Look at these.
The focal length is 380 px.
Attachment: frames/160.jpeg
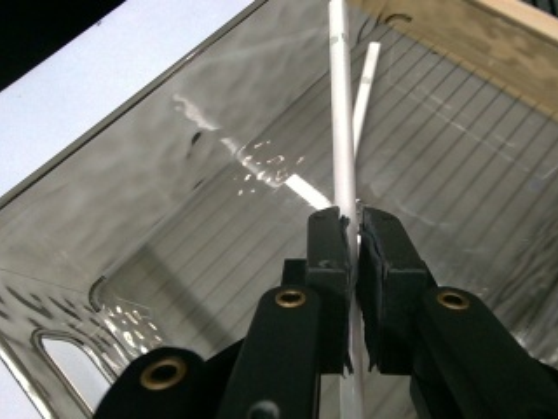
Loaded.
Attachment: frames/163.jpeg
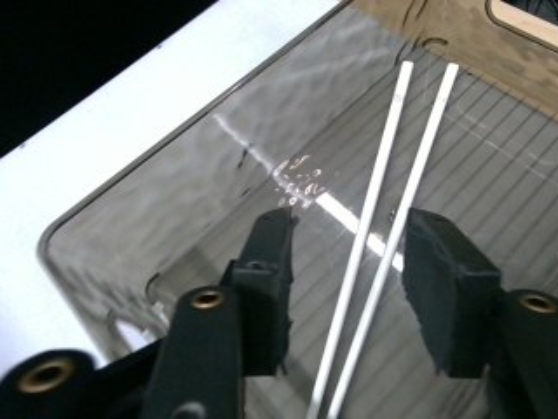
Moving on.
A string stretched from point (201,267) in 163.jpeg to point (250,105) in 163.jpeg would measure 9 centimeters.
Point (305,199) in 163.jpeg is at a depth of 22 centimeters.
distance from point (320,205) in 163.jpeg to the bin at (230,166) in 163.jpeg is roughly 6 centimeters
